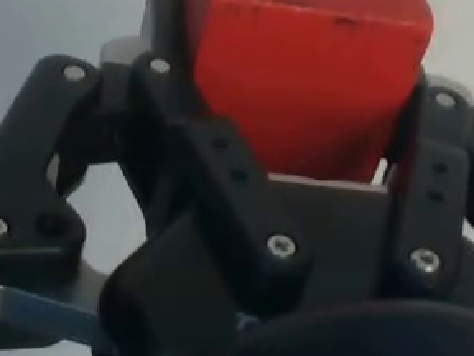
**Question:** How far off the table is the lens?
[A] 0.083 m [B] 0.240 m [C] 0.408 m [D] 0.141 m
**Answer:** [C]

